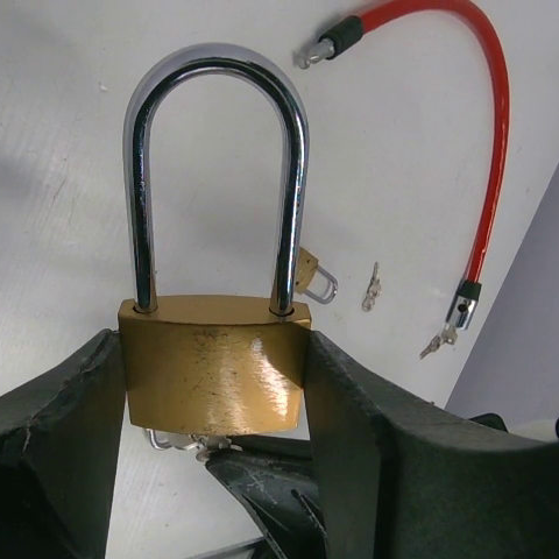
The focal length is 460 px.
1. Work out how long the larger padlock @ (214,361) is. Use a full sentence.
The span of the larger padlock @ (214,361) along its longest direction is 11.1 cm.
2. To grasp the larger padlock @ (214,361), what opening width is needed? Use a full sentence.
Width-wise, the larger padlock @ (214,361) comes in at 4.5 cm.
